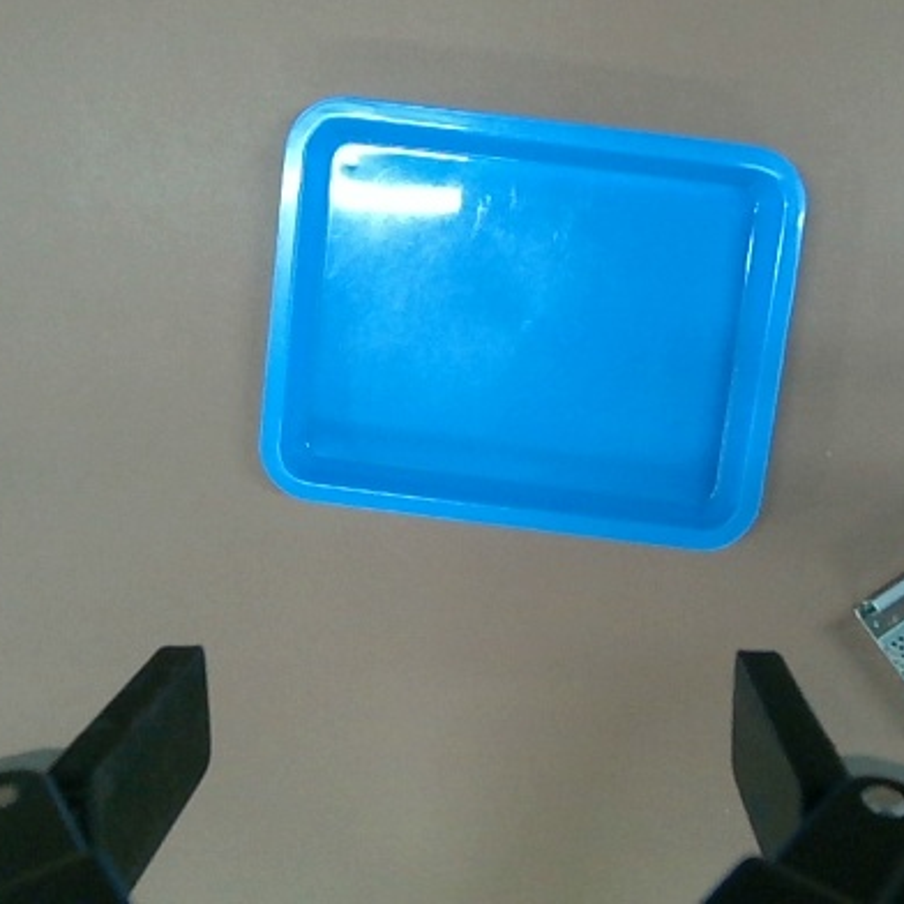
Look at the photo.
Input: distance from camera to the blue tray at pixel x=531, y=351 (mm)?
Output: Roughly 609 mm.
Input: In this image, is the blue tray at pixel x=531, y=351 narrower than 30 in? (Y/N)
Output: Y
